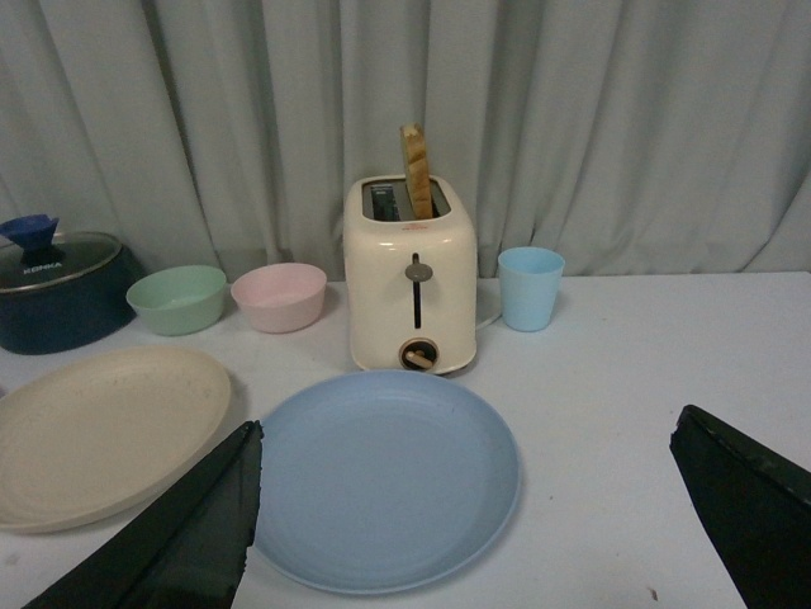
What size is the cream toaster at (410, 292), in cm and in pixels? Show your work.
Real span ≈ 17.7 cm
Opposite edges: (410, 199), (410, 368)
Span in pixels = 368 - 199 = 169 px
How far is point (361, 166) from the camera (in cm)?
60.7
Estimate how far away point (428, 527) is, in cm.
37.0
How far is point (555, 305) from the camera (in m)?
0.654
